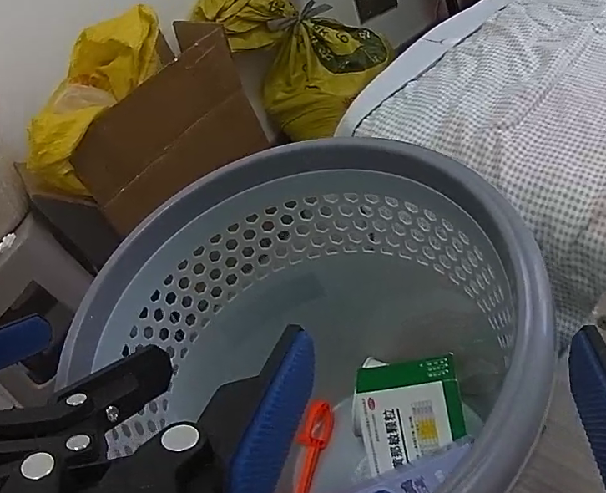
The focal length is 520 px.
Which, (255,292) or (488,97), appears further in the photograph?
(488,97)

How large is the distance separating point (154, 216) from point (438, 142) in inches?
11.04

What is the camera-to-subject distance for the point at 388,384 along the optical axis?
37.2cm

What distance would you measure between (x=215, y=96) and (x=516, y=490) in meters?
0.958

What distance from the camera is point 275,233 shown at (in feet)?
1.184

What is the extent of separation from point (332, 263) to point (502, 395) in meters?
0.218

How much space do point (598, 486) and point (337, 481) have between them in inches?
12.15

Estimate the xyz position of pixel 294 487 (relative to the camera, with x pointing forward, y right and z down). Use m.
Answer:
(0.437, -0.019, 0.219)

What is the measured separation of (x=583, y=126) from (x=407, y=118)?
0.180 m

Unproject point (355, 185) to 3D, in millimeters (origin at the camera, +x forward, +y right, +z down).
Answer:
(321, 32, -38)

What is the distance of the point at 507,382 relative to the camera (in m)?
0.170

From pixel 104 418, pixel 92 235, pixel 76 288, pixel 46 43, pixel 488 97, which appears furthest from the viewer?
pixel 92 235

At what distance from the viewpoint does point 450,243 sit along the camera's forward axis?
0.956 feet

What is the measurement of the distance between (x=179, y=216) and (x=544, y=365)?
0.795 ft

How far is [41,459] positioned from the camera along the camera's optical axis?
0.080 metres

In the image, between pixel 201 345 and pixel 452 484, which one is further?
pixel 201 345

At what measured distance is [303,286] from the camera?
1.285ft

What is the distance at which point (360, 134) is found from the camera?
0.542 meters

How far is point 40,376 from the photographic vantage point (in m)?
0.952

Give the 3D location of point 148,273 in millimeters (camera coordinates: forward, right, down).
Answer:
(330, -103, 18)

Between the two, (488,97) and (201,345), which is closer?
(201,345)

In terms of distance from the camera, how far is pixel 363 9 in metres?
1.484

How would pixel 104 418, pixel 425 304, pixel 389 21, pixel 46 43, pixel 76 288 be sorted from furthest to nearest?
pixel 389 21 > pixel 46 43 > pixel 76 288 > pixel 425 304 > pixel 104 418
